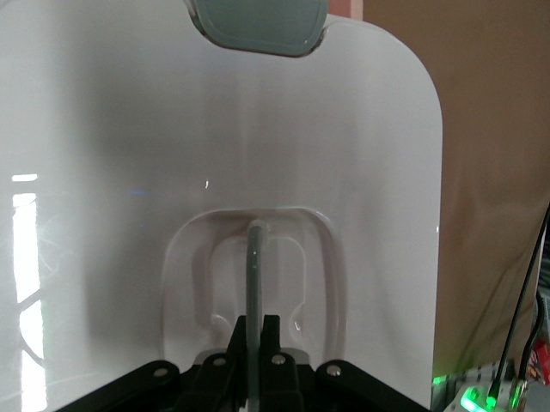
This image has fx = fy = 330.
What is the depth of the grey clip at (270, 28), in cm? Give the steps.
True span ≈ 7.0 cm
Edges: (198, 28), (322, 28)
Span in pixels = 322 - 198 = 124 px
Distance from the camera = focal length * true span / span in pixels = 330 * 7.0 / 124 = 18.6 cm
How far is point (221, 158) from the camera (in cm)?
18.9
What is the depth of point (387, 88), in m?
0.214
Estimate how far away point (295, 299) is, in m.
0.207
